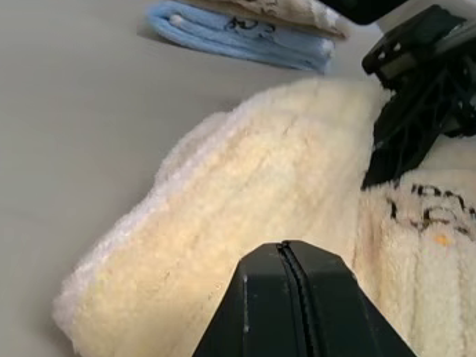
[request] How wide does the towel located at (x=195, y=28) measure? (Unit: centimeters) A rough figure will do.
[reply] Around 3 cm.
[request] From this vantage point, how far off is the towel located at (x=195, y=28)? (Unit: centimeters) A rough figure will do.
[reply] Around 44 cm.
